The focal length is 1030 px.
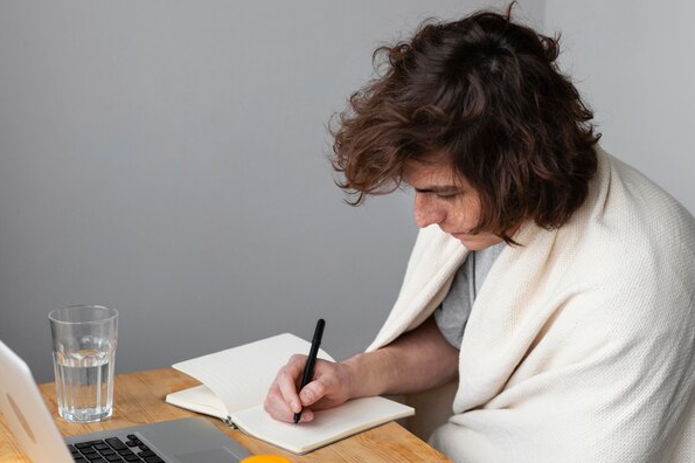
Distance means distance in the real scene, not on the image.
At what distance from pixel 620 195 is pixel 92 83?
5.66 feet

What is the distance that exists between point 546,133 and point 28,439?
0.76 m

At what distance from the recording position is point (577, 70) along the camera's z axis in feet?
11.0

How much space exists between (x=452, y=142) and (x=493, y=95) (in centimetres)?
8

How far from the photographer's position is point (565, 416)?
143 centimetres

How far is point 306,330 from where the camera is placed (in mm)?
3238

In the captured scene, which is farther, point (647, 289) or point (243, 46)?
point (243, 46)

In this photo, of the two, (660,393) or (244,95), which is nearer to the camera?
(660,393)

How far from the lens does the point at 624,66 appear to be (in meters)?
3.18

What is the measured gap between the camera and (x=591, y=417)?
140 cm

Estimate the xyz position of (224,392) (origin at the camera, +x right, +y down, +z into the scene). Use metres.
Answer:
(-0.18, 0.23, 1.48)

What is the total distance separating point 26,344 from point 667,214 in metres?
1.92

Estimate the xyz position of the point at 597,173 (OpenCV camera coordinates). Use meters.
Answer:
(0.37, -0.08, 1.50)

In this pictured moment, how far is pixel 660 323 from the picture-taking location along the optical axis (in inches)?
54.8

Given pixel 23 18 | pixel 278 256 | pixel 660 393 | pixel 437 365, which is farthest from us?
pixel 278 256

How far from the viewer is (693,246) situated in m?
1.47

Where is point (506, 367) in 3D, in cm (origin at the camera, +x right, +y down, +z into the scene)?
(24, 21, 155)

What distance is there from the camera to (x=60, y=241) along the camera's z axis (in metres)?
2.82

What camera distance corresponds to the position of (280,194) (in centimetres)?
312

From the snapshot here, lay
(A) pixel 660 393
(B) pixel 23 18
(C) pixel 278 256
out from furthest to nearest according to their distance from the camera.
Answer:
(C) pixel 278 256 → (B) pixel 23 18 → (A) pixel 660 393

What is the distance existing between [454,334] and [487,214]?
40cm

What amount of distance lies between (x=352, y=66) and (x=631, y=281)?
1896 mm

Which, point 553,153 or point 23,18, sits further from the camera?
point 23,18
